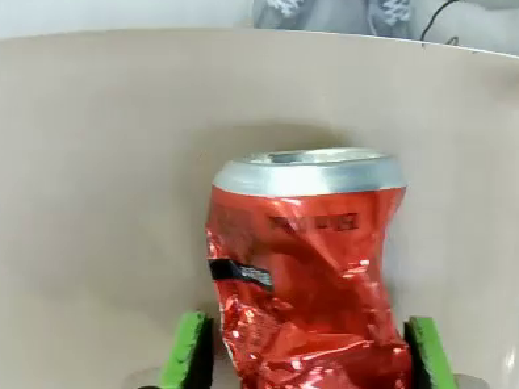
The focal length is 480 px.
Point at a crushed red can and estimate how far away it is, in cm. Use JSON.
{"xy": [298, 220], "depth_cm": 10.7}
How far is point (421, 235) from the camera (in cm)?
15.8
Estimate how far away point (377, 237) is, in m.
0.114
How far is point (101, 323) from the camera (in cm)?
14.9
